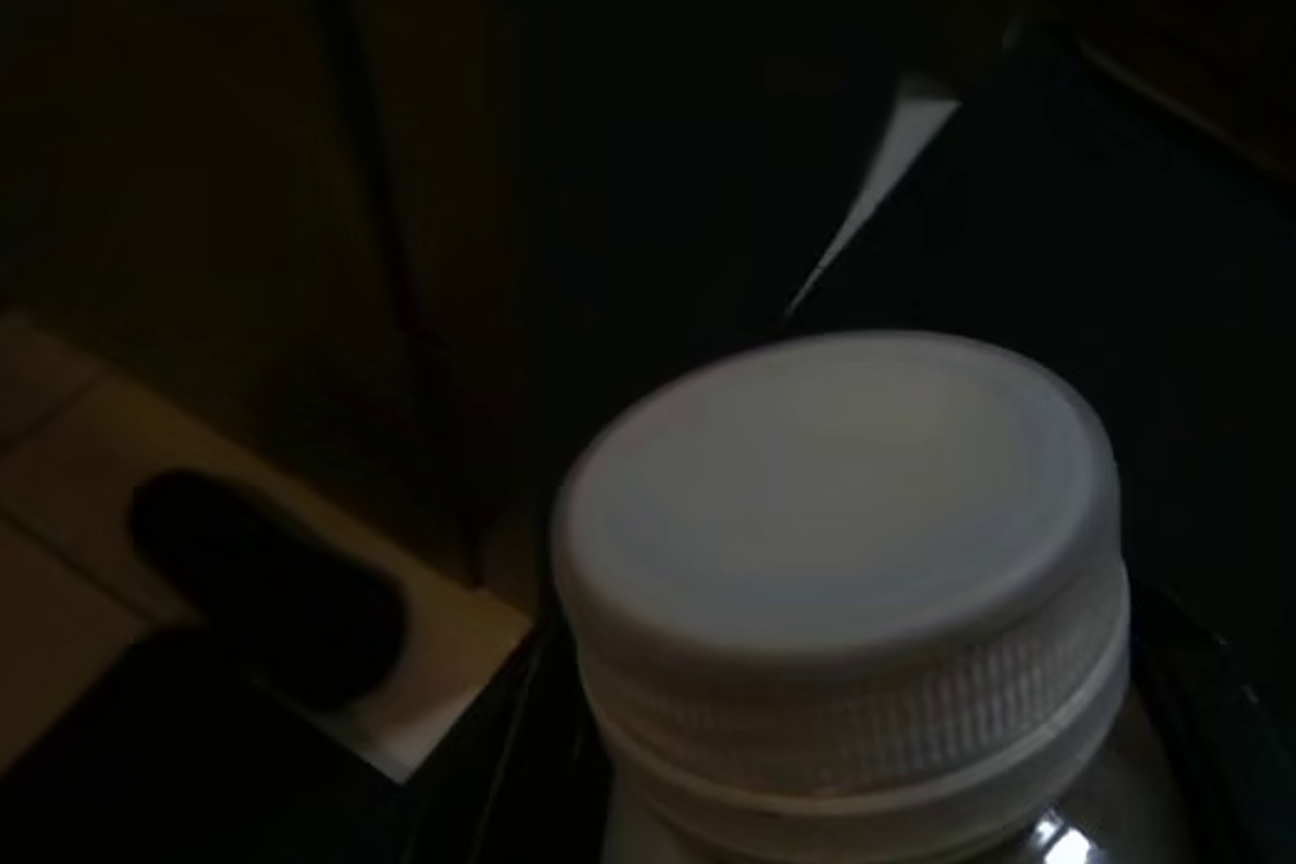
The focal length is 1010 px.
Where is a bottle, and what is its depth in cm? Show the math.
Position in the image: (840, 551)
Edge pixels: (601, 730), (1127, 674)
Size in the image = √((1127 - 601)² + (730 - 674)²) = 529 px
True size ≈ 3.4 cm
Depth = focal length × true size / size in the image = 1010 × 3.4 / 529 = 6.5 cm
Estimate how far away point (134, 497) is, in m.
0.691
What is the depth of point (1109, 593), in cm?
6.3
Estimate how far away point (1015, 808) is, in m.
0.065
